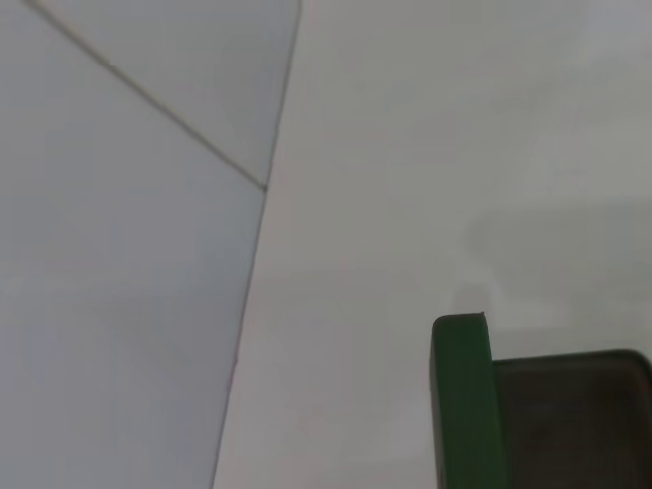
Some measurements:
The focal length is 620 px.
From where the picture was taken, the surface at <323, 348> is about 39 centimetres away.
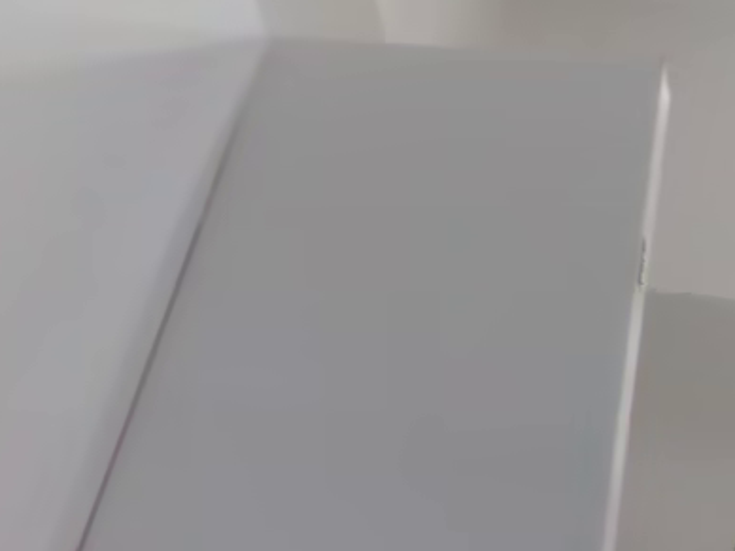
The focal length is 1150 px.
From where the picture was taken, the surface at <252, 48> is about 112 centimetres away.
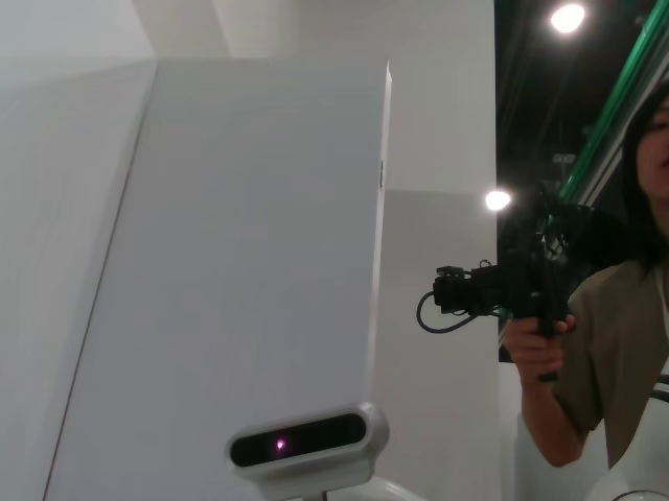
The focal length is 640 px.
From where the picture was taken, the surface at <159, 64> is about 109 centimetres away.
